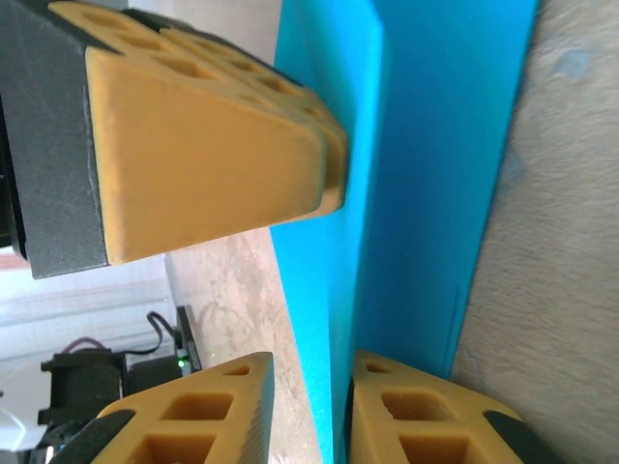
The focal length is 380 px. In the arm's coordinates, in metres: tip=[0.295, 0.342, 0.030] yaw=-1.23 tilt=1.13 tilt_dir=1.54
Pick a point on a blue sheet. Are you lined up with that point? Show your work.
Blue sheet: pixel (416, 76)
Going straight down, the gripper lands at: (361, 354)
Gap right in the picture ≈ 0.018 m
Gap up in the picture ≈ 0.067 m
Picture right, in the arm's axes = (cos(yaw), sin(yaw)) = (cos(-1.23), sin(-1.23)) = (0.334, -0.942)
Picture up, in the arm's axes = (-sin(yaw), cos(yaw)) = (0.942, 0.334)
Move = gap right * picture right + gap up * picture up = 0.018 * (0.334, -0.942) + 0.067 * (0.942, 0.334) = (0.069, 0.005) m
Target = tip + move = (0.295, 0.342) + (0.069, 0.005) = (0.364, 0.347) m
Length of the move = sqrt(0.069^2 + 0.005^2) = 0.069 m
Lined up (within 0.02 m)? 0.069 >= 0.02, so no
